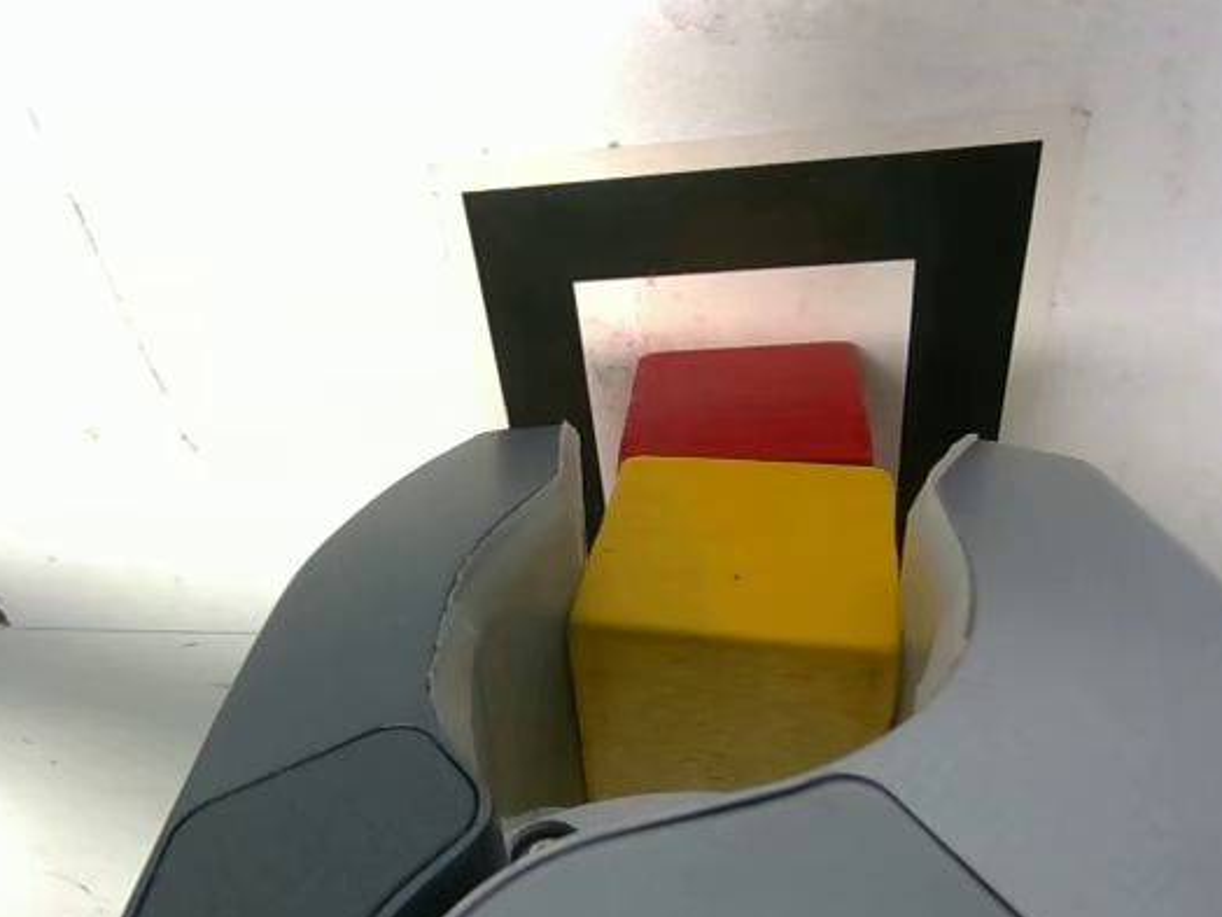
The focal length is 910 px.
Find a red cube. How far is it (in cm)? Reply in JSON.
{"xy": [747, 404], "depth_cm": 15.8}
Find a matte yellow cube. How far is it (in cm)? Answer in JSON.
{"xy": [742, 619], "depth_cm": 11.0}
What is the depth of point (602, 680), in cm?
11.5
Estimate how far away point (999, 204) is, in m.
0.151
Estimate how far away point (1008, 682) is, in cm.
6.9
